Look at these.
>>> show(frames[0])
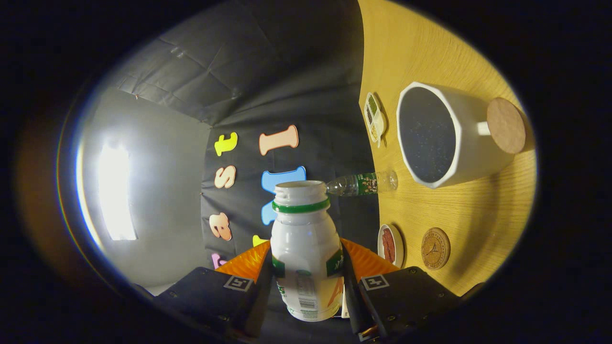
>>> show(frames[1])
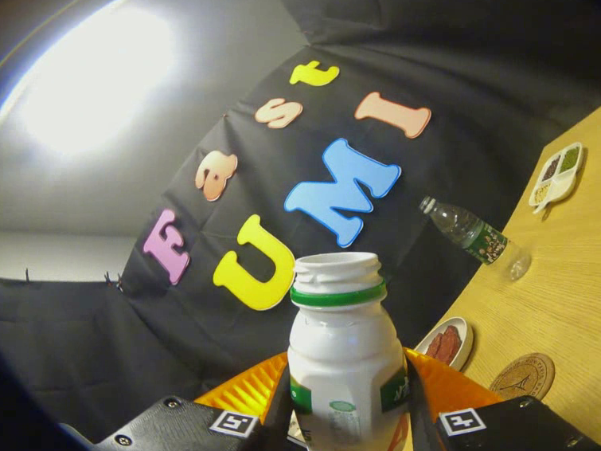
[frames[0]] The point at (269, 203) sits 34.4 inches from the camera.
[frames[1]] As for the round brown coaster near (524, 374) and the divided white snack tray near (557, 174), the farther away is the divided white snack tray.
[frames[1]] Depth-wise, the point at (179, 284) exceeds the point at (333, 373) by 36.0 inches.
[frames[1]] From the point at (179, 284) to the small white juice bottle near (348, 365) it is 42.5 inches.
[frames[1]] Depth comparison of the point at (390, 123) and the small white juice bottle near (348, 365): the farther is the point at (390, 123).
